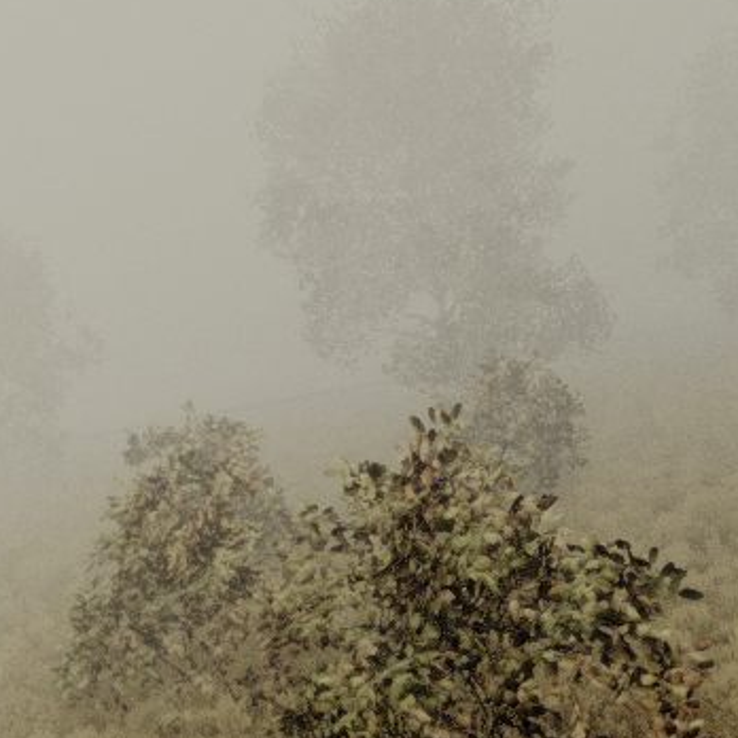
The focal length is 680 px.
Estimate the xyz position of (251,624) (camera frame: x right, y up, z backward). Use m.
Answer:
(-1.52, -3.25, -8.27)

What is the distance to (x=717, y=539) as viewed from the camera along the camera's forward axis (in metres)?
12.2

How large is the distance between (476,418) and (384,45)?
1464 centimetres

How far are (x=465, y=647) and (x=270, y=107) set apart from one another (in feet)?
92.8

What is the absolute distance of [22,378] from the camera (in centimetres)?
2724

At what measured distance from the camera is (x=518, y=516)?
5.11m

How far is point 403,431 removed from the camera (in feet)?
86.0

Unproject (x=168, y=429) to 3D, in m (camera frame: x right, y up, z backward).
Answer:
(-4.04, -1.23, -13.00)

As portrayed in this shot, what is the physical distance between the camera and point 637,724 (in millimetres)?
7346

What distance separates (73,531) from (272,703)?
1235 centimetres

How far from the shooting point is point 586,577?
5463 millimetres

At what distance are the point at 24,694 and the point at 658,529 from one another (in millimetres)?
10748

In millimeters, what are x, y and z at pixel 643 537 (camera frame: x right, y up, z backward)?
(4457, -2858, -11866)

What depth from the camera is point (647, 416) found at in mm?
23005

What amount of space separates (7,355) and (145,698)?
22.3 meters

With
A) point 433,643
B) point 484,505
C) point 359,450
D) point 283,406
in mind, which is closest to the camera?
point 484,505

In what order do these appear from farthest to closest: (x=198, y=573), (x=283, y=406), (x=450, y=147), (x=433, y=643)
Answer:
(x=283, y=406) > (x=450, y=147) > (x=198, y=573) > (x=433, y=643)

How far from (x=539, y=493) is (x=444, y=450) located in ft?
34.7

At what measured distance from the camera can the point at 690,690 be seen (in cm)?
599

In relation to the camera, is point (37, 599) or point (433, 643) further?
point (37, 599)

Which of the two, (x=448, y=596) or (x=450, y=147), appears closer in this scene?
(x=448, y=596)

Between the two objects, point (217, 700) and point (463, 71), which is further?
point (463, 71)

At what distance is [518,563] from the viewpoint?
17.7 ft
